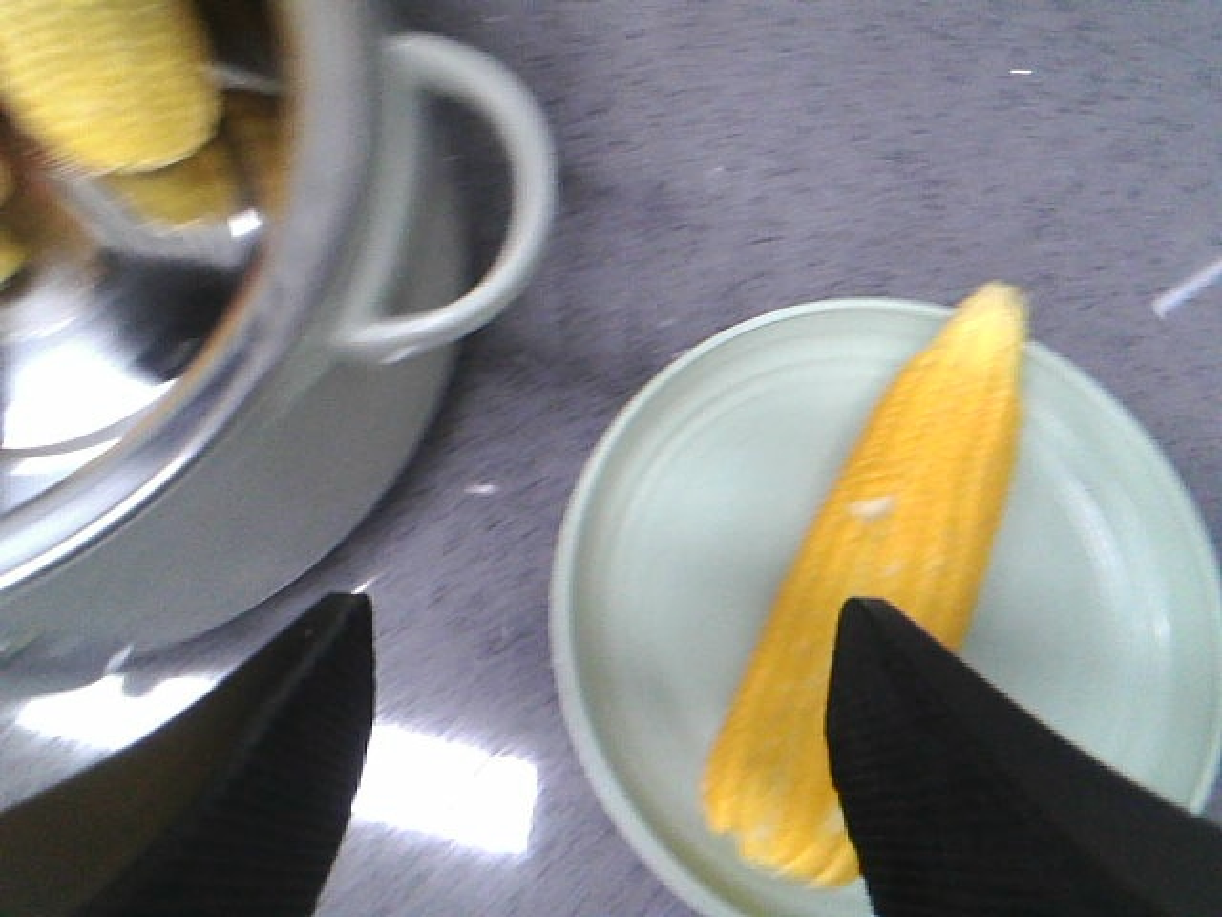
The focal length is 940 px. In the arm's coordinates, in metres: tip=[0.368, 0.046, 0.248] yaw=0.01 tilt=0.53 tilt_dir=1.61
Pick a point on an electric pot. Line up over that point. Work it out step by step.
Electric pot: at (155, 520)
Where the gripper would land: (609, 617)
Gap right in the picture ≈ -0.091 m
Gap up in the picture ≈ 0.021 m
Picture right, in the arm's axes = (cos(yaw), sin(yaw)) = (cos(0.01), sin(0.01)) = (1.000, 0.010)
Picture up, in the arm's axes = (-sin(yaw), cos(yaw)) = (-0.010, 1.000)
Move = gap right × picture right + gap up × picture up = -0.091 × (1.000, 0.010) + 0.021 × (-0.010, 1.000) = (-0.091, 0.020) m
Goal = tip + move = (0.368, 0.046) + (-0.091, 0.020) = (0.277, 0.066) m
Length of the move = √((-0.091)² + 0.020²) = 0.093 m
Lined up before the move (within 0.02 m)? 0.093 ≥ 0.02, so no
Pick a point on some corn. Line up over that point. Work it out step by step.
Corn: at (902, 530)
Where the gripper would land: (609, 617)
Gap right in the picture ≈ 0.080 m
Gap up in the picture ≈ 0.027 m
Picture right, in the arm's axes = (cos(yaw), sin(yaw)) = (cos(0.01), sin(0.01)) = (1.000, 0.010)
Picture up, in the arm's axes = (-sin(yaw), cos(yaw)) = (-0.010, 1.000)
Move = gap right × picture right + gap up × picture up = 0.080 × (1.000, 0.010) + 0.027 × (-0.010, 1.000) = (0.080, 0.028) m
Goal = tip + move = (0.368, 0.046) + (0.080, 0.028) = (0.448, 0.074) m
Length of the move = √(0.080² + 0.028²) = 0.085 m
Lined up before the move (within 0.02 m)? 0.085 ≥ 0.02, so no
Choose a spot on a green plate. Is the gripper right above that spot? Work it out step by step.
Green plate: at (1096, 625)
Where the gripper would land: (609, 617)
Gap right in the picture ≈ 0.152 m
Gap up in the picture ≈ 0.001 m
Picture right, in the arm's axes = (cos(yaw), sin(yaw)) = (cos(0.01), sin(0.01)) = (1.000, 0.010)
Picture up, in the arm's axes = (-sin(yaw), cos(yaw)) = (-0.010, 1.000)
Move = gap right × picture right + gap up × picture up = 0.152 × (1.000, 0.010) + 0.001 × (-0.010, 1.000) = (0.152, 0.003) m
Goal = tip + move = (0.368, 0.046) + (0.152, 0.003) = (0.520, 0.049) m
Length of the move = √(0.152² + 0.003²) = 0.152 m
Lined up (within 0.02 m)? 0.152 ≥ 0.02, so no
